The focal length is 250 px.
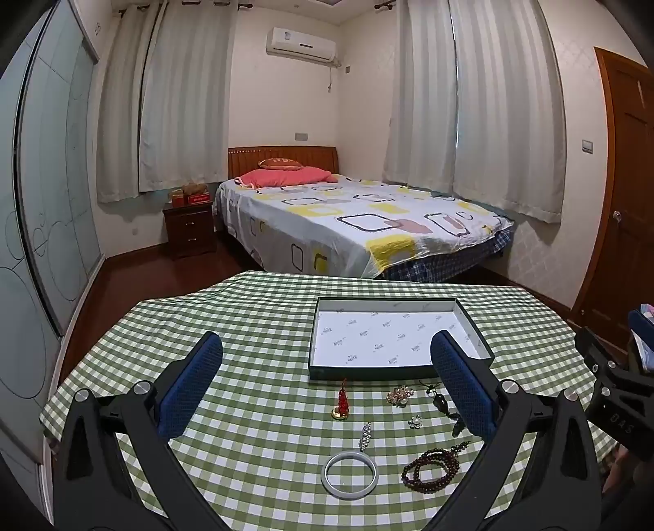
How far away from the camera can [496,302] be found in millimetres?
591

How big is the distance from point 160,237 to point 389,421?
101.11 inches

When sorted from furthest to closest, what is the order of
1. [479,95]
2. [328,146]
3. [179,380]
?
[328,146] > [479,95] > [179,380]

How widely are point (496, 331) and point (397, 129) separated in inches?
82.62

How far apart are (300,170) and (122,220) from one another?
72.73 inches

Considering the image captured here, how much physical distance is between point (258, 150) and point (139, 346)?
7.978 ft

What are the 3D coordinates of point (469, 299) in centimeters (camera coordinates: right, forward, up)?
(40.0, 62.6, -10.0)

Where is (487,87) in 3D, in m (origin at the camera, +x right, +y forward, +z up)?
(1.179, 1.224, 1.295)

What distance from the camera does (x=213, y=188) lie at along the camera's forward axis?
2244 mm

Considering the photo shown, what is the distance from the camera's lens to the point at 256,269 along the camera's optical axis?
72.77 inches

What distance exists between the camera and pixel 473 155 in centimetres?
153.5

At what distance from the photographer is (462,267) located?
118.0 cm

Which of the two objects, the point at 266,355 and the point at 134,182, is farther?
the point at 134,182

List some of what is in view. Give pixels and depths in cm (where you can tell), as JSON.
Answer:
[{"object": "dark bead bracelet", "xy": [429, 470]}, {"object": "bed", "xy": [360, 221], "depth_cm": 100.5}, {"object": "black pendant", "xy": [442, 402], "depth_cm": 30.8}, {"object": "gold brooch", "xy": [399, 395], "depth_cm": 33.0}, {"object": "white bangle", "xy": [350, 474]}, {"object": "green checked tablecloth", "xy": [245, 311], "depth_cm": 54.5}]

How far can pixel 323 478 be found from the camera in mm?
218

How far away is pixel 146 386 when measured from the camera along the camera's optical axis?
2.42 inches

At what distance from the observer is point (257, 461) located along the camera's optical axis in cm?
23.4

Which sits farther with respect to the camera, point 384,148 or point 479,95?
point 384,148
